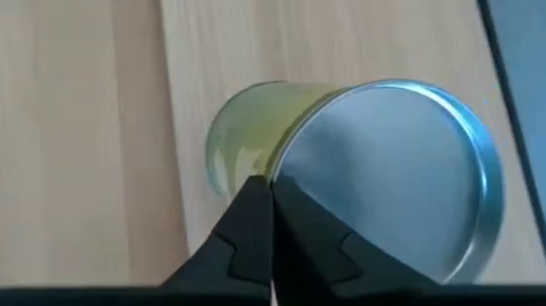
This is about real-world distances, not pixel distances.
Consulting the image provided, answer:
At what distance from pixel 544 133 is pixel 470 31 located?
3.914 ft

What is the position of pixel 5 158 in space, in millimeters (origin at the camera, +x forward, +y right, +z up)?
(237, -157, -4)

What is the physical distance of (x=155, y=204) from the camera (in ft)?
0.829

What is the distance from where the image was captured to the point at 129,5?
0.267m

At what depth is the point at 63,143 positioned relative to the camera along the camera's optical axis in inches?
9.68

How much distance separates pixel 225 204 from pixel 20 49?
163 millimetres

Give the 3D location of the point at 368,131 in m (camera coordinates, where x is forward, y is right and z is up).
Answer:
(0.128, 0.027, 0.007)

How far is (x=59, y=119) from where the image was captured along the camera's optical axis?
0.247 m

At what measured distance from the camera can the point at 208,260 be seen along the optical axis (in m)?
0.065

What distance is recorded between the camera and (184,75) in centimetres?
22.3

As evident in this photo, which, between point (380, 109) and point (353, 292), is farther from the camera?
point (380, 109)

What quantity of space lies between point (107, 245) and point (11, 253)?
0.175 feet

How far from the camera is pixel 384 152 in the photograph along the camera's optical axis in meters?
0.130

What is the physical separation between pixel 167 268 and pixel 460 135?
180mm

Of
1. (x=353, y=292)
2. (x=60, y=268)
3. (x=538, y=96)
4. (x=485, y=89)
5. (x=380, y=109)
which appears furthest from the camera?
(x=538, y=96)

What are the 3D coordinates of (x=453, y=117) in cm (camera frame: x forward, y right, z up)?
(13.1, 5.2, 1.1)

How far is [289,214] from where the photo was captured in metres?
0.085

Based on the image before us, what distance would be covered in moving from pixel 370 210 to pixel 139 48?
7.63 inches

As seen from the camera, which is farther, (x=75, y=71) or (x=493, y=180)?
(x=75, y=71)

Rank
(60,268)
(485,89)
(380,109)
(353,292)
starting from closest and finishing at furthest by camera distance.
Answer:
(353,292)
(380,109)
(60,268)
(485,89)

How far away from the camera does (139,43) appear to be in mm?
265

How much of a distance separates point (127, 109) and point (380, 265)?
22.2cm

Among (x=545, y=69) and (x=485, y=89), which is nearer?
(x=485, y=89)
